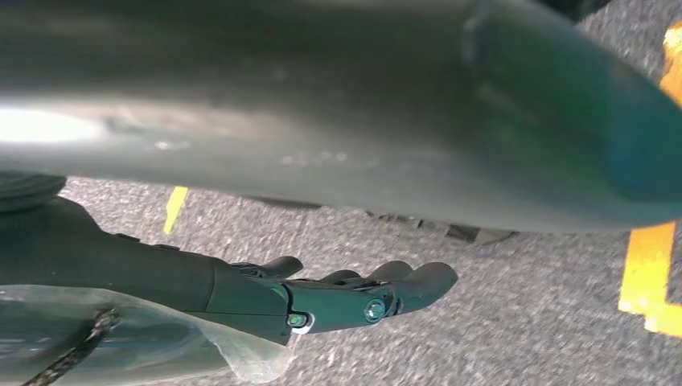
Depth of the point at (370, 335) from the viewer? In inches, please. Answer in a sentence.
The estimated depth of the point at (370, 335) from the camera is 13.8 inches.
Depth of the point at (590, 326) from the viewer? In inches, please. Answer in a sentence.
The estimated depth of the point at (590, 326) from the camera is 12.4 inches.
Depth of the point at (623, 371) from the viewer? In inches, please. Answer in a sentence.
The estimated depth of the point at (623, 371) from the camera is 11.7 inches.
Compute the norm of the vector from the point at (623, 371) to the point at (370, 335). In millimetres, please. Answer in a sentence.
A straight line from the point at (623, 371) to the point at (370, 335) would be 221 millimetres long.
